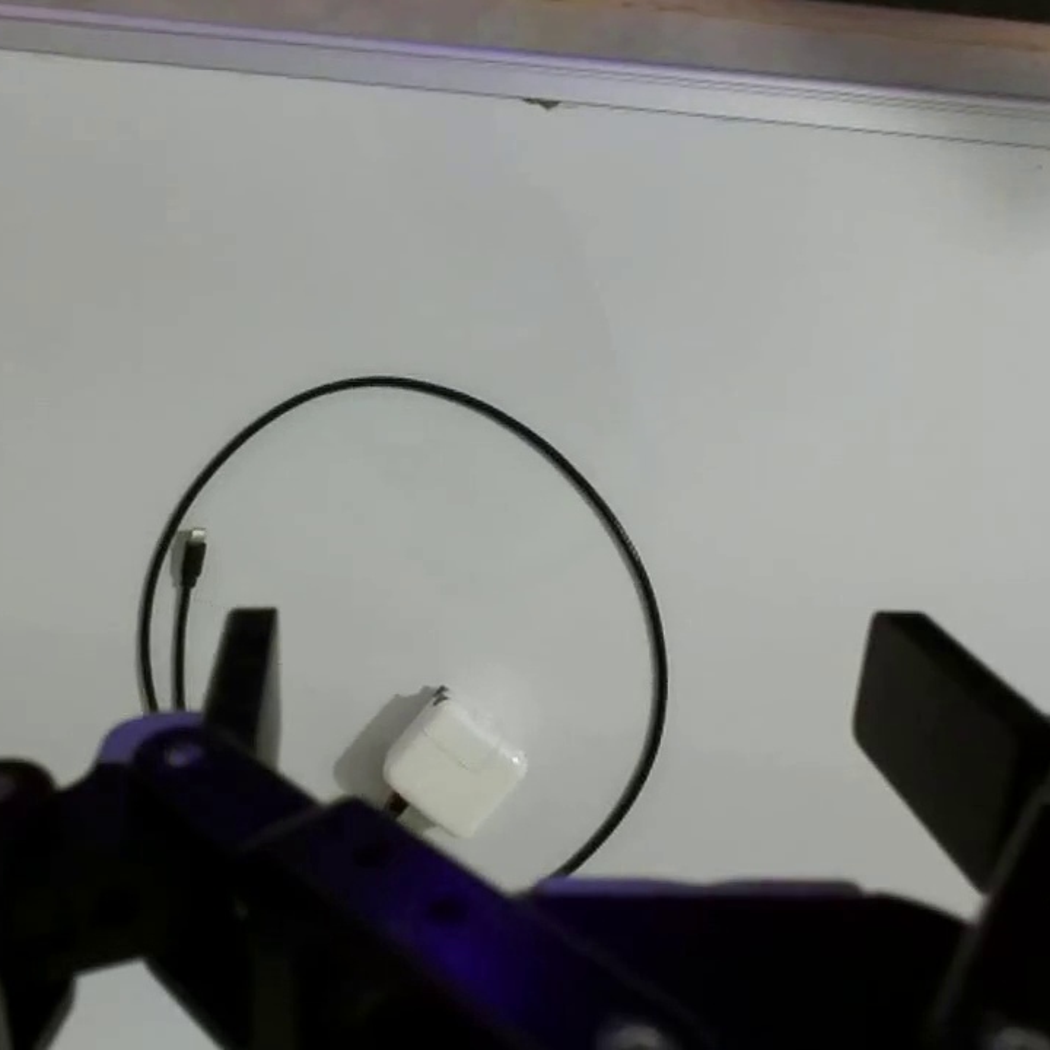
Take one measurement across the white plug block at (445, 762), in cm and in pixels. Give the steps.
True span ≈ 4.8 cm
Edges: (406, 728), (498, 809)
Span in pixels = √((498 - 406)² + (809 - 728)²) = 123 px
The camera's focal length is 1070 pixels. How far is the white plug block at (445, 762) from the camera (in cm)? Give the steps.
Depth = focal length × true span / span in pixels = 1070 × 4.8 / 123 = 41.8 cm
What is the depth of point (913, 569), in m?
0.428
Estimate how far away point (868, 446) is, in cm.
42.4
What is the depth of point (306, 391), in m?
0.438
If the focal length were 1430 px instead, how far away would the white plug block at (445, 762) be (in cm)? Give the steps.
Depth = focal length × true span / span in pixels = 1430 × 4.8 / 123 = 55.8 cm
